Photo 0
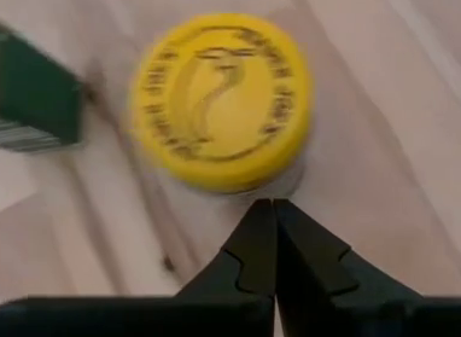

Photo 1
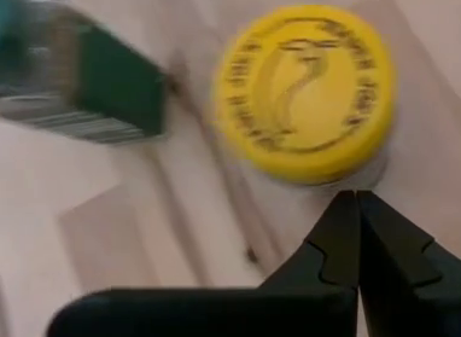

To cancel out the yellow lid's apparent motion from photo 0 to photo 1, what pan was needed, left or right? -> right
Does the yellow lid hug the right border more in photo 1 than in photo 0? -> yes
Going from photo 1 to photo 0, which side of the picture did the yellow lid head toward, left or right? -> left
